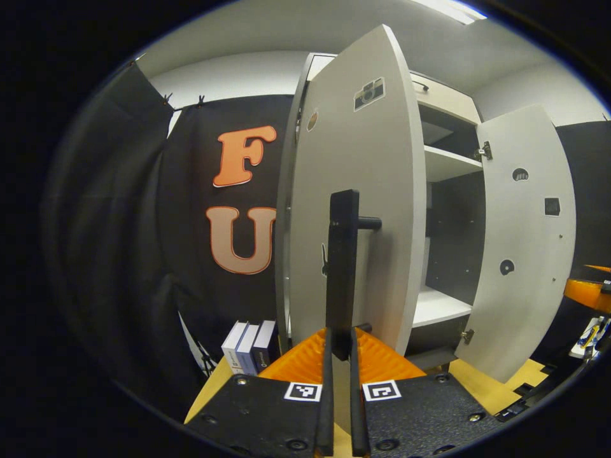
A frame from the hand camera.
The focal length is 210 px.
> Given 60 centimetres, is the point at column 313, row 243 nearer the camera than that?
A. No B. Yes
B.
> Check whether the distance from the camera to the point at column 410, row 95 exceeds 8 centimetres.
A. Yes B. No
A.
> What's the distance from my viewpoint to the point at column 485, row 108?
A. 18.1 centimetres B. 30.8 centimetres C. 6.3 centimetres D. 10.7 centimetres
B.
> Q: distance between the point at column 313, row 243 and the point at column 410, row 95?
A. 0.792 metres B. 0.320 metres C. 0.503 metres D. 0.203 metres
D.
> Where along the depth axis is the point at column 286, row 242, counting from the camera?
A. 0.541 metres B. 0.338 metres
B.
